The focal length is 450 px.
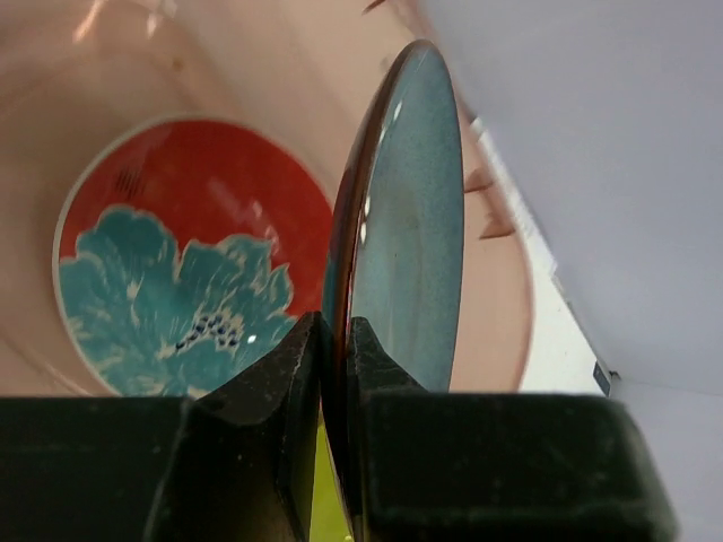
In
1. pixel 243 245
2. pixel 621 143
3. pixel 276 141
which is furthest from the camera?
pixel 621 143

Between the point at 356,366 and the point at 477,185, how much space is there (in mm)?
253

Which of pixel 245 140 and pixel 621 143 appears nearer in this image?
pixel 245 140

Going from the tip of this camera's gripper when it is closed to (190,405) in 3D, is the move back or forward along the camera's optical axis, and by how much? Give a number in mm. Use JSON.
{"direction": "back", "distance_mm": 112}

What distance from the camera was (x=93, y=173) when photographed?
0.26 metres

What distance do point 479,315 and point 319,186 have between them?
0.17 metres

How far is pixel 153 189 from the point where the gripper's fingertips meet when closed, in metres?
0.20

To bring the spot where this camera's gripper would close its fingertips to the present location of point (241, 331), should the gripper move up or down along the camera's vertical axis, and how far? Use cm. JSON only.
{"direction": "down", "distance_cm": 2.6}

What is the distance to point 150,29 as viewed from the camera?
0.31 meters

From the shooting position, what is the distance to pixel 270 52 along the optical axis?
0.37m

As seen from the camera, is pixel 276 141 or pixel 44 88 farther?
pixel 276 141

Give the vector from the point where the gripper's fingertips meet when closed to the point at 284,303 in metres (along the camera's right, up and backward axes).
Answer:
(-0.050, -0.006, -0.210)

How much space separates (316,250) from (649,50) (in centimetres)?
38.7

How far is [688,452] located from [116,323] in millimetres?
1020

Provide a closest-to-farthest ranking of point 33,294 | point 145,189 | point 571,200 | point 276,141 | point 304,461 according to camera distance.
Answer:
point 304,461
point 33,294
point 145,189
point 276,141
point 571,200

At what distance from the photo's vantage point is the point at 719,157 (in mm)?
489

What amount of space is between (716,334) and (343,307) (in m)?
0.87

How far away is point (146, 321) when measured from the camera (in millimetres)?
288

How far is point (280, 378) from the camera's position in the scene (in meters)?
0.09

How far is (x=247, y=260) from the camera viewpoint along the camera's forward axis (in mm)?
340

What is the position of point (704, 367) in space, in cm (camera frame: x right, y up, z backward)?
(65.2, -17.1, -81.4)

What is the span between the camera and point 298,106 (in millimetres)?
391

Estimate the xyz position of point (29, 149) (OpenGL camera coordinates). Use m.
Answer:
(-0.192, 0.075, -0.260)

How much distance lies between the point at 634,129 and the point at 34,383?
0.62 meters

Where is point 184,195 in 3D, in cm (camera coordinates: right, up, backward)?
(-11.7, 5.5, -30.7)

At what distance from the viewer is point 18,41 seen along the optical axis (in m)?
0.26

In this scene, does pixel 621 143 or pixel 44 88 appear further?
pixel 621 143
